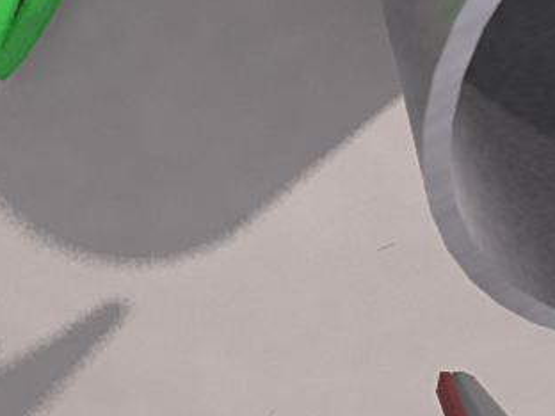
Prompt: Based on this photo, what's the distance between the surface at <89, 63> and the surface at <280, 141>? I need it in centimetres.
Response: 4.6 cm

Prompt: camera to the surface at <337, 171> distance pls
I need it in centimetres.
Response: 20.1 cm

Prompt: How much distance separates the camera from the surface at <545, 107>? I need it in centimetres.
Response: 14.7 cm

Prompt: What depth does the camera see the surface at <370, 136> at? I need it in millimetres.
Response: 197 mm

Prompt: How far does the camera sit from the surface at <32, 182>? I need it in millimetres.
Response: 194 mm

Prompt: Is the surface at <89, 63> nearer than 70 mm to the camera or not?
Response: No

